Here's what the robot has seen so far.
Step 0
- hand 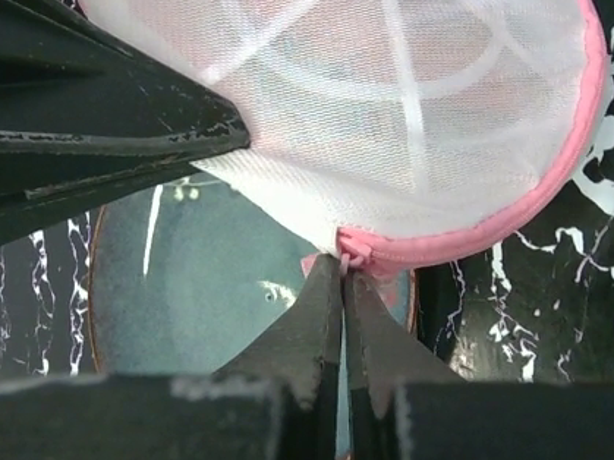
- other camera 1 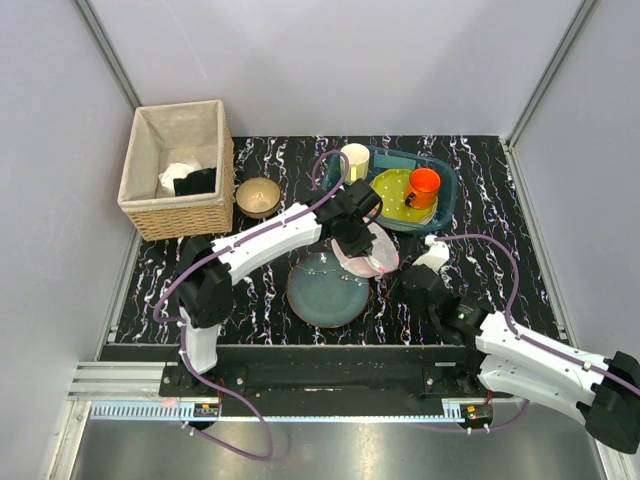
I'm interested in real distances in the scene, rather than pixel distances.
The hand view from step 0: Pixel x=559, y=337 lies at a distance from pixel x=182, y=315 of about 20.0cm.
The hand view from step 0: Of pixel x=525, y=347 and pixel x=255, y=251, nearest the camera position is pixel x=525, y=347.
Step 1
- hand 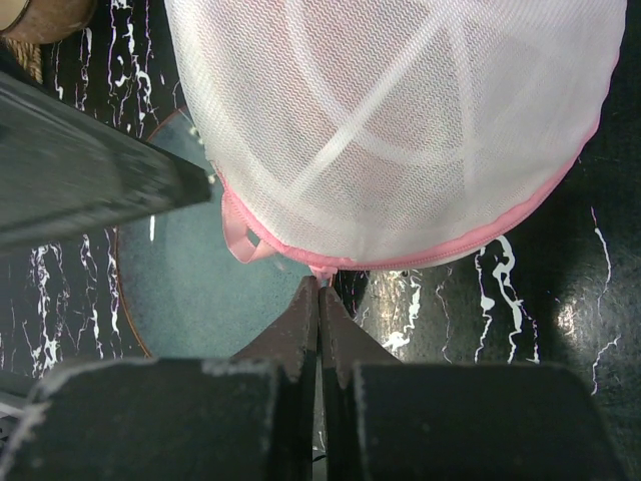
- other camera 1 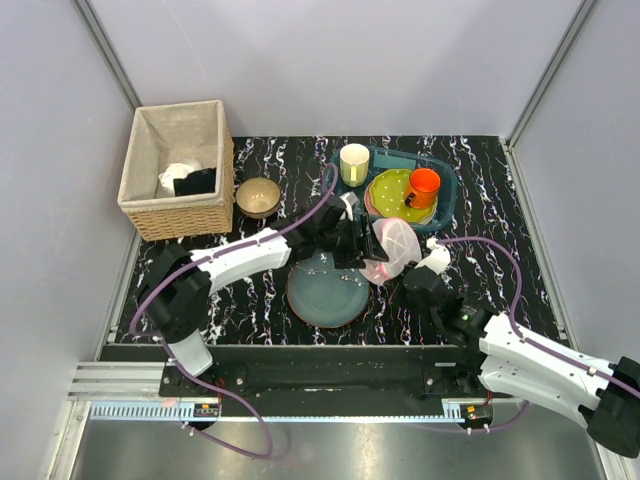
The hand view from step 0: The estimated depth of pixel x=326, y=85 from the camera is 14.5cm.
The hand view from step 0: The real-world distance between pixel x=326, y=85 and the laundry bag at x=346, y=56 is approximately 0.9cm.
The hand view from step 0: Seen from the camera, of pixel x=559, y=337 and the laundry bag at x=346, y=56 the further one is pixel x=559, y=337.
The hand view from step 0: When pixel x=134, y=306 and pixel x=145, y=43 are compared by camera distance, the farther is pixel x=134, y=306.
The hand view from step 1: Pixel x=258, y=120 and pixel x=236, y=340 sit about 20.2cm from each other.
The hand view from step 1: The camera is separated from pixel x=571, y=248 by 19.0cm.
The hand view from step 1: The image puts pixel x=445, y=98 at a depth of 10.7cm.
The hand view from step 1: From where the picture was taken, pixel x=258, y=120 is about 11.3cm away.
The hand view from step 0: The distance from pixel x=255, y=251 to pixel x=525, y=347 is 14.2cm.
